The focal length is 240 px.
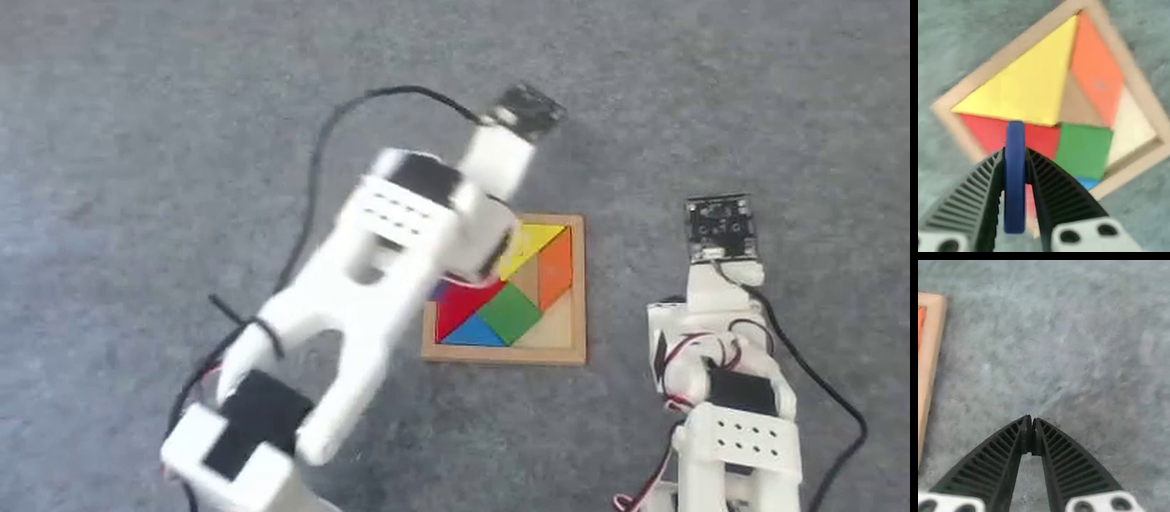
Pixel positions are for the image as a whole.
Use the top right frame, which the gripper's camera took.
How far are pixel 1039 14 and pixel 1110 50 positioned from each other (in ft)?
0.132

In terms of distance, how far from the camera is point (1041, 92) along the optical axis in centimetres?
13.3

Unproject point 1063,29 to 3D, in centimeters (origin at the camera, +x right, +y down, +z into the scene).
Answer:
(0.9, -4.8, 12.0)

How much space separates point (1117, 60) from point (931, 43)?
0.097 metres

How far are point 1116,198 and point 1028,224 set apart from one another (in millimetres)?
61

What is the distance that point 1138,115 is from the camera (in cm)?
14.0

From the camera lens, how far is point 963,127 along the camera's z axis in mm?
139

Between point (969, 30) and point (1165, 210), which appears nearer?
point (969, 30)

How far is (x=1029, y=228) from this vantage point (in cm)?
16.2

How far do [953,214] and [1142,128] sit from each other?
0.112m

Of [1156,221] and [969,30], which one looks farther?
[1156,221]

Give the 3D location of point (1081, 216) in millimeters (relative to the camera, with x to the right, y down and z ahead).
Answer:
(13, 31, 84)

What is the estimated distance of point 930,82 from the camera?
0.129m

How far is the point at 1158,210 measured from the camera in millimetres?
168

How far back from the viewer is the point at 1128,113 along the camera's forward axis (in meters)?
0.139

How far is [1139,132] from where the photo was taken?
0.144m

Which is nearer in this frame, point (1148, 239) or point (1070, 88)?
point (1070, 88)
